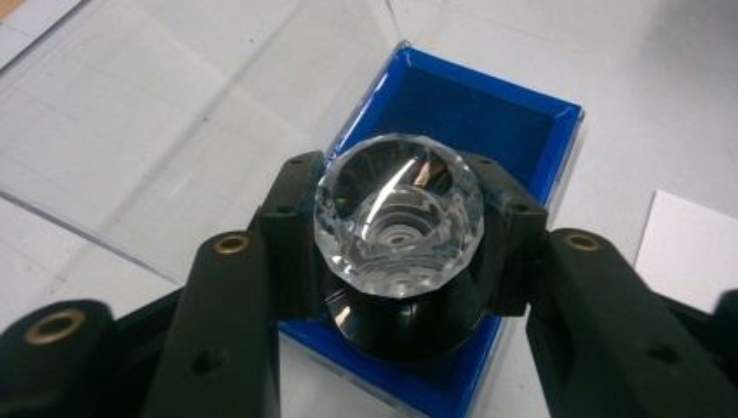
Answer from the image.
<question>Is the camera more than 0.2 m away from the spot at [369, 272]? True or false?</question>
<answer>false</answer>
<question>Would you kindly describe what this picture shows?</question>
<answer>Two black gripper fingers hold a shiny, transparent faceted piece over a blue rectangular item with a dark blue middle, with a clear plastic panel to the left and a piece of white material to the right.</answer>
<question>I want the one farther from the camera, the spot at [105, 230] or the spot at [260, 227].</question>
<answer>the spot at [105, 230]</answer>
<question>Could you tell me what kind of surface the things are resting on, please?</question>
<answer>They are resting on a plain, whitish surface.</answer>
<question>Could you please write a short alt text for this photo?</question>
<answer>A black gripper holds a clear, faceted object with a black base above a blue rectangular item.</answer>
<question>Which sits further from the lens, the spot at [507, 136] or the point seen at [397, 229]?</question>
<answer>the spot at [507, 136]</answer>
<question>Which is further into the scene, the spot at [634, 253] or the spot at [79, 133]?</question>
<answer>the spot at [79, 133]</answer>
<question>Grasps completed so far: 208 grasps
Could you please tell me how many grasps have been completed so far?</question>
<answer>So far, 208 grasps have been completed.</answer>
